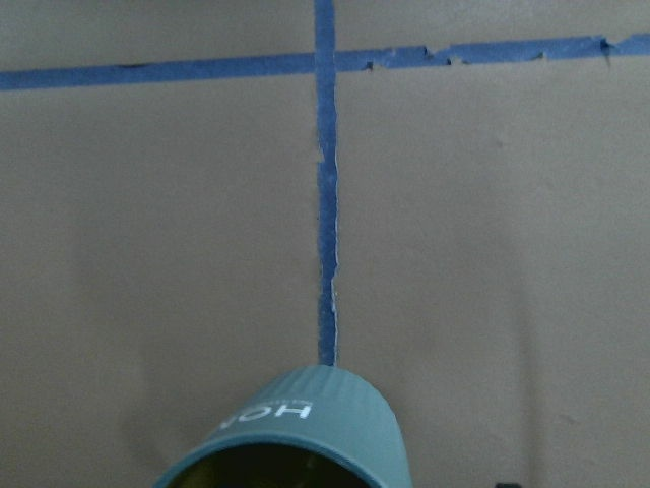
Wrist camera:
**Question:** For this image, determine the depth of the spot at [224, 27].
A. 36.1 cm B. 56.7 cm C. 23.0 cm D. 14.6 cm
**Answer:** C

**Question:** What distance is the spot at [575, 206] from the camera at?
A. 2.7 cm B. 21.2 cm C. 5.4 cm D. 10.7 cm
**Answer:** B

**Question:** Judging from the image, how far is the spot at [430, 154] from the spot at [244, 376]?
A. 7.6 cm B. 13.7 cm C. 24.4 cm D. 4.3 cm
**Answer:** B

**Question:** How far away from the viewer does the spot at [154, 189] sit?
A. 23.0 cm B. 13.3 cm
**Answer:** A

